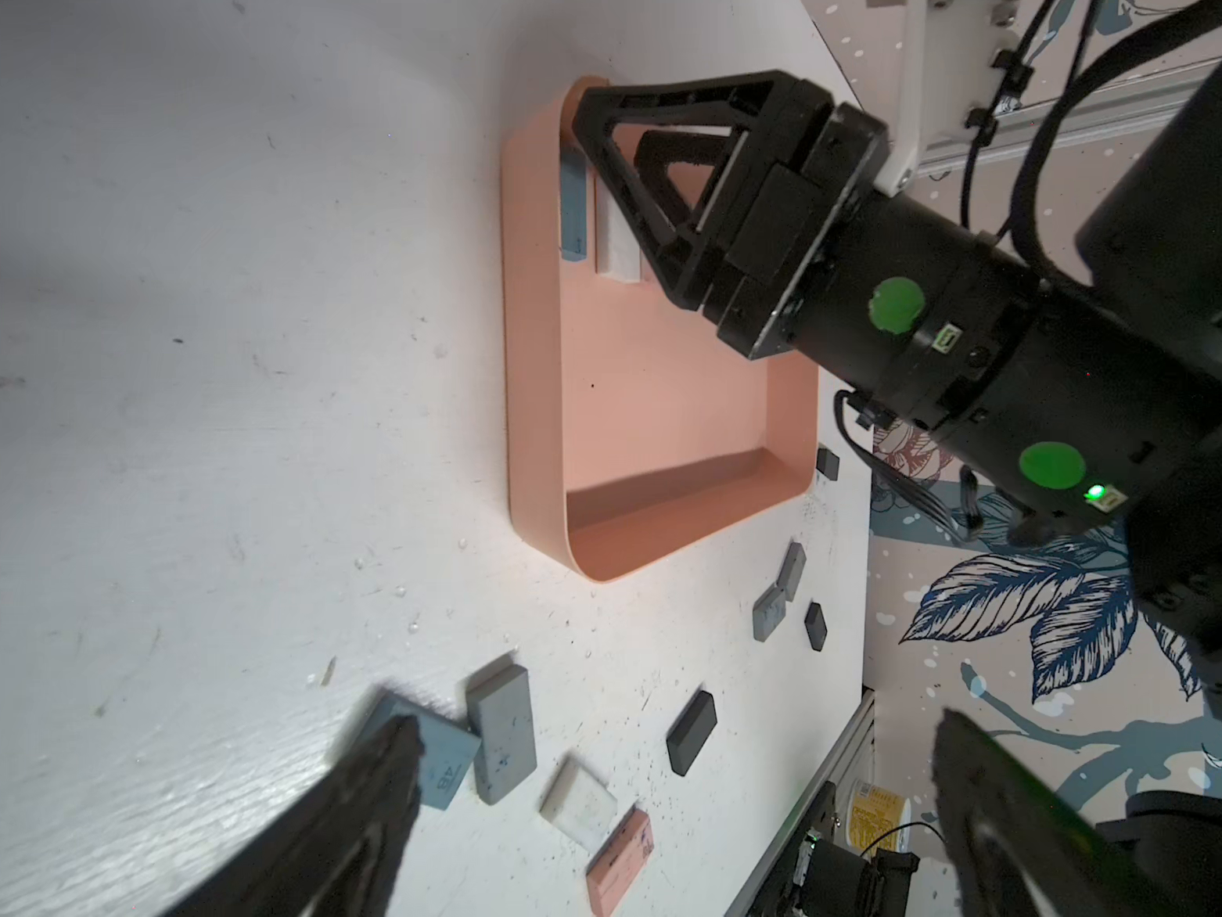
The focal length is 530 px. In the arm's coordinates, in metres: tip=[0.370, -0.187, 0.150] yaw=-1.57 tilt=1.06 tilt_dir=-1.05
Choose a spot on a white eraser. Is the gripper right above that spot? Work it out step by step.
White eraser: pixel (580, 807)
Where the gripper would land: (324, 603)
Error right in the image ≈ 0.108 m
Error up in the image ≈ -0.122 m
Image right, in the arm's axes = (cos(yaw), sin(yaw)) = (cos(-1.57), sin(-1.57)) = (0.001, -1.000)
Image up, in the arm's axes = (-sin(yaw), cos(yaw)) = (1.000, 0.001)
Move = error right × image right + error up × image up = 0.108 × (0.001, -1.000) + (-0.122) × (1.000, 0.001) = (-0.122, -0.108) m
New position = tip + move = (0.370, -0.187) + (-0.122, -0.108) = (0.248, -0.295) m
Length of the move = √((-0.122)² + (-0.108)²) = 0.163 m
Lined up (within 0.02 m)? 0.163 ≥ 0.02, so no
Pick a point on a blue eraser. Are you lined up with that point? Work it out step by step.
Blue eraser: pixel (450, 746)
Where the gripper would land: (324, 603)
Error right in the image ≈ 0.038 m
Error up in the image ≈ -0.059 m
Image right, in the arm's axes = (cos(yaw), sin(yaw)) = (cos(-1.57), sin(-1.57)) = (0.001, -1.000)
Image up, in the arm's axes = (-sin(yaw), cos(yaw)) = (1.000, 0.001)
Move = error right × image right + error up × image up = 0.038 × (0.001, -1.000) + (-0.059) × (1.000, 0.001) = (-0.059, -0.038) m
New position = tip + move = (0.370, -0.187) + (-0.059, -0.038) = (0.311, -0.225) m
Length of the move = √((-0.059)² + (-0.038)²) = 0.070 m
Lined up (within 0.02 m)? 0.070 ≥ 0.02, so no
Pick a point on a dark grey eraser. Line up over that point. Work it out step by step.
Dark grey eraser: pixel (695, 726)
Where the gripper would land: (324, 603)
Error right in the image ≈ 0.215 m
Error up in the image ≈ -0.132 m
Image right, in the arm's axes = (cos(yaw), sin(yaw)) = (cos(-1.57), sin(-1.57)) = (0.001, -1.000)
Image up, in the arm's axes = (-sin(yaw), cos(yaw)) = (1.000, 0.001)
Move = error right × image right + error up × image up = 0.215 × (0.001, -1.000) + (-0.132) × (1.000, 0.001) = (-0.132, -0.215) m
New position = tip + move = (0.370, -0.187) + (-0.132, -0.215) = (0.238, -0.402) m
Length of the move = √((-0.132)² + (-0.215)²) = 0.252 m
Lined up before moving (within 0.02 m)? 0.252 ≥ 0.02, so no
